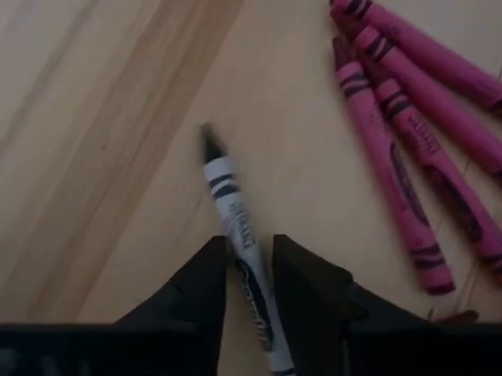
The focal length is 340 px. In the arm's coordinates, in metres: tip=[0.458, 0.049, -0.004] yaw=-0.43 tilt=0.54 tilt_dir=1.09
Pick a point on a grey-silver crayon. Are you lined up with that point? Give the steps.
Grey-silver crayon: pixel (235, 213)
Spot straight below the gripper: (253, 250)
Offset right in the picture ≈ -0.006 m
Offset up in the picture ≈ 0.011 m
Picture right, in the arm's axes = (cos(yaw), sin(yaw)) = (cos(-0.43), sin(-0.43)) = (0.909, -0.417)
Picture up, in the arm's axes = (-sin(yaw), cos(yaw)) = (0.417, 0.909)
Move = offset right × picture right + offset up × picture up = -0.006 × (0.909, -0.417) + 0.011 × (0.417, 0.909) = (-0.001, 0.013) m
New position = tip + move = (0.458, 0.049) + (-0.001, 0.013) = (0.457, 0.062) m
Distance to move = √((-0.001)² + 0.013²) = 0.013 m
Lined up (within 0.02 m)? 0.013 < 0.02, so yes
